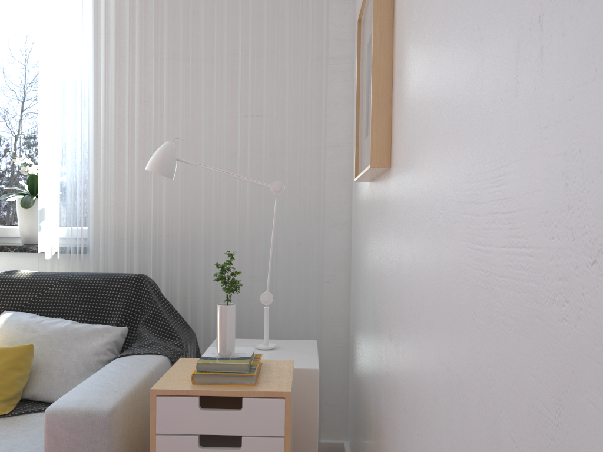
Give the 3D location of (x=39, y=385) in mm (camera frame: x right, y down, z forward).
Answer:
(-847, 485, 1686)

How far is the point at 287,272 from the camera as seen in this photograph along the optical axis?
233cm

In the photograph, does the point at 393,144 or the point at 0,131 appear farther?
the point at 0,131

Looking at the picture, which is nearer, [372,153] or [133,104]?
[372,153]

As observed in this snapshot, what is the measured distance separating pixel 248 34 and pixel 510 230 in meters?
2.02

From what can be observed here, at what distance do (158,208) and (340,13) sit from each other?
120cm

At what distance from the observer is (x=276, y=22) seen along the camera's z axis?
230 cm

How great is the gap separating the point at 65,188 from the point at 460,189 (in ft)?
6.78

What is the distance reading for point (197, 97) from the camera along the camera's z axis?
229 centimetres

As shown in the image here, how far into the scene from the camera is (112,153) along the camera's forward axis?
2.31 meters

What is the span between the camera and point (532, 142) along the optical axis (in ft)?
1.52

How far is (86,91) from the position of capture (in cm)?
230

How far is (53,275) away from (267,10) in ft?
4.73

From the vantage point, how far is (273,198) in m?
2.30

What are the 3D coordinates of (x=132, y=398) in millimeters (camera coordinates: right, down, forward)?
(-461, 447, 1426)

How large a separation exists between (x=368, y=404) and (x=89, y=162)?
5.19 ft

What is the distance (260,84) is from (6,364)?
1.45 metres

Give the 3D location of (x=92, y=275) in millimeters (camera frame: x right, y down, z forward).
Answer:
(-838, 160, 2091)

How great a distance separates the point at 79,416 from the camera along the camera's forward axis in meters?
1.26

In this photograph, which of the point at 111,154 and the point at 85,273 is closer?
the point at 85,273

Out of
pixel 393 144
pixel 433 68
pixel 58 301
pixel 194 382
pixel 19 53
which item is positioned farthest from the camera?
pixel 19 53

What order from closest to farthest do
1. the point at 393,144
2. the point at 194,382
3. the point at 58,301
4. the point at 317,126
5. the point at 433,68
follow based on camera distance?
the point at 433,68
the point at 393,144
the point at 194,382
the point at 58,301
the point at 317,126

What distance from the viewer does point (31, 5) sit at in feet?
8.62
